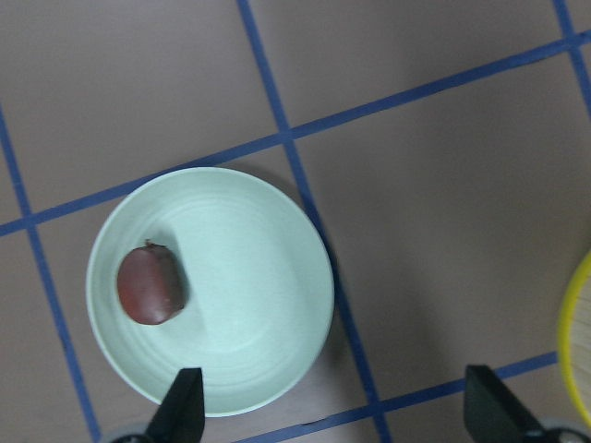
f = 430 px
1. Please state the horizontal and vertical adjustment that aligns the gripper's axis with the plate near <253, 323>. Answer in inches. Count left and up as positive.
(2.0, -1.9)
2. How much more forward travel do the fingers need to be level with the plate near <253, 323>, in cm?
19.8
